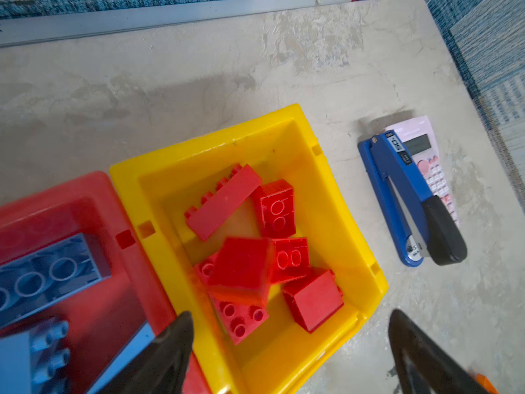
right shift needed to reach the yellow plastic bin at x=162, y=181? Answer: No
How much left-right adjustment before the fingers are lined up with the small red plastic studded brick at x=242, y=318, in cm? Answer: It's 4 centimetres left.
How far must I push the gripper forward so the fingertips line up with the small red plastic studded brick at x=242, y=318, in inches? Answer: I'd say 2 inches.
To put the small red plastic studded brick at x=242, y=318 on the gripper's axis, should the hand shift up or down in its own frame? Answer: Move the gripper down.
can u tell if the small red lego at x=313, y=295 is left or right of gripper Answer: Right, judging by the image.
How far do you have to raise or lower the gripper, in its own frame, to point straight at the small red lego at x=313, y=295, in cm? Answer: Go 6 centimetres down.
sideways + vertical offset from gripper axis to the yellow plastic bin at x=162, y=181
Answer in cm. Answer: It's 8 centimetres left and 3 centimetres up.
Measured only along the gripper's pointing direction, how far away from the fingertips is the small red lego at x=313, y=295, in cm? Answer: Around 7 centimetres to go.
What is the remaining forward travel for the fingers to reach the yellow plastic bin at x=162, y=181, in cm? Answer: 6 centimetres along the approach axis.
